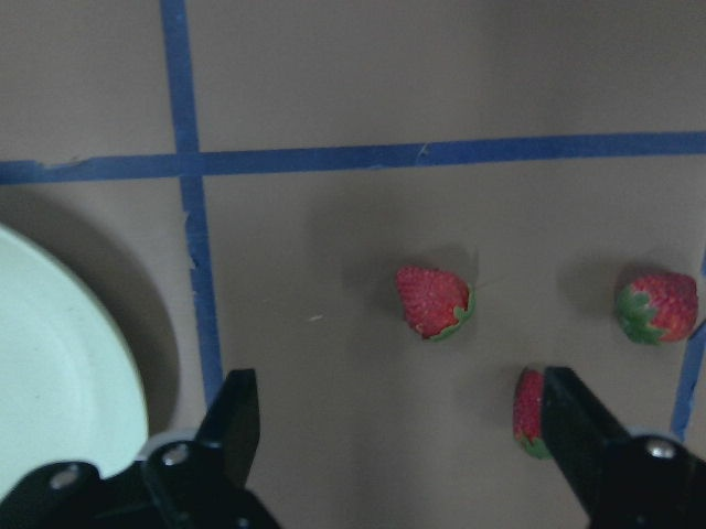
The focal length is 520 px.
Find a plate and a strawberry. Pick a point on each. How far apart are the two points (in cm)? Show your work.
Plate: pixel (72, 396), depth ≈ 23.5 cm
Strawberry: pixel (437, 298), depth ≈ 21.5 cm
Gap in the image plane ≈ 17.1 cm
Depth gap = 23.5 - 21.5 = 2.0 cm
Total distance = sqrt(gap in the image plane^2 + depth gap^2) = sqrt(17.1^2 + 2.0^2) = 17.2 cm
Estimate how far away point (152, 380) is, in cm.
24.2
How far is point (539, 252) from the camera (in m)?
0.235
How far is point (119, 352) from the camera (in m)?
0.222
